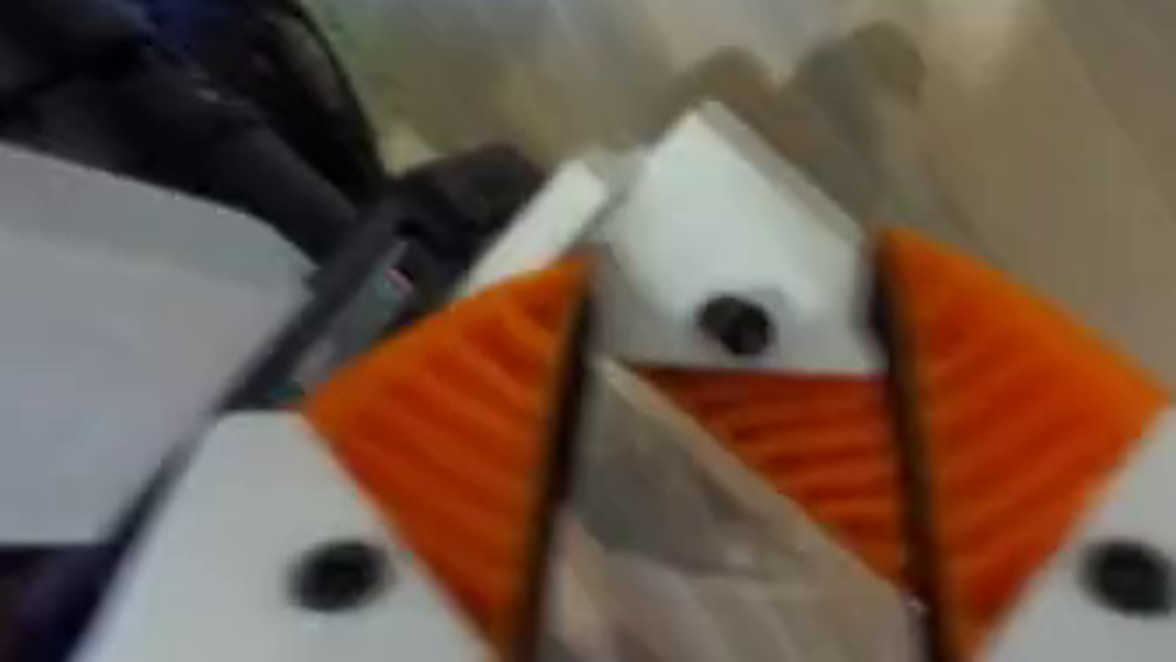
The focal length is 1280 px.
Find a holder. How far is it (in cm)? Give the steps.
Pixel: (712, 274)
Edge pixels: (738, 117), (738, 366)
Apparent size = 366 - 117 = 249 px
True size ≈ 3.9 cm
Distance = focal length * true size / apparent size = 1280 * 3.9 / 249 = 20.0 cm
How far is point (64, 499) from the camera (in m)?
0.19
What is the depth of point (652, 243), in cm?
19.7
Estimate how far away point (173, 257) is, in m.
0.18
